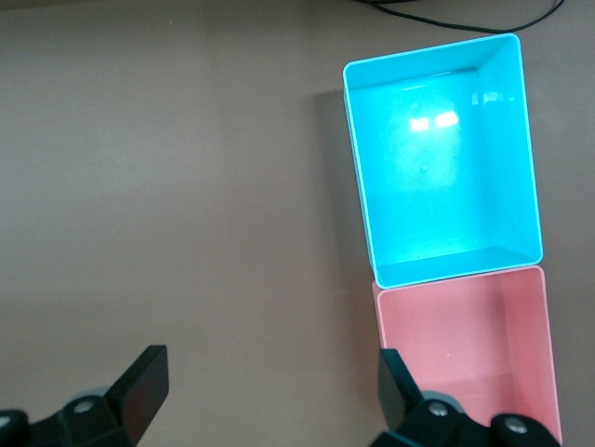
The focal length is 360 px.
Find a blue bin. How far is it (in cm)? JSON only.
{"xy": [437, 115], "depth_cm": 59.3}
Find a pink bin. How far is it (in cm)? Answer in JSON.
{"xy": [469, 335], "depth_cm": 62.0}
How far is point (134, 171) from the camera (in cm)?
61.2
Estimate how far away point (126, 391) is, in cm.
11.5
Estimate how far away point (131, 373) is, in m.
0.125
